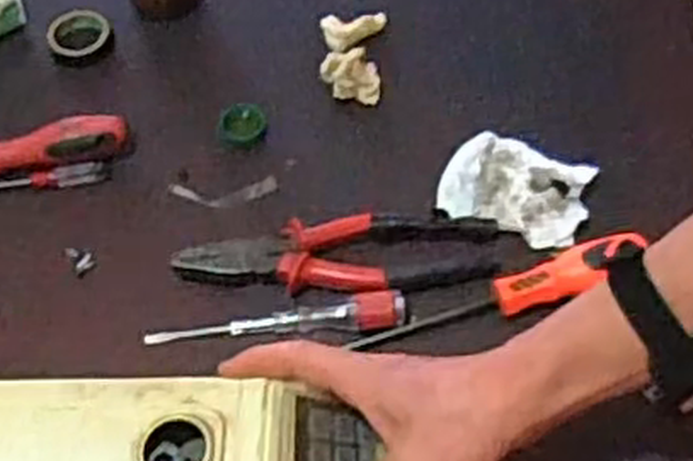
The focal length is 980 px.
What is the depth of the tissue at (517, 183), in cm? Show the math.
Opposite edges: (443, 168), (588, 218)
True size parallel to the image plane ≈ 10.8 cm
Size in the image = √((588 − 443)² + (218 − 168)²) = 153 px
Depth = focal length × true size ÷ size in the image = 980 × 10.8 ÷ 153 = 69.2 cm
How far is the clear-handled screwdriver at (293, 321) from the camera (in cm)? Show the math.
Opposite edges: (143, 343), (408, 306)
True size parallel to the image plane ≈ 17.1 cm
Size in the image = √((408 − 143)² + (343 − 306)²) = 268 px
Depth = focal length × true size ÷ size in the image = 980 × 17.1 ÷ 268 = 62.5 cm
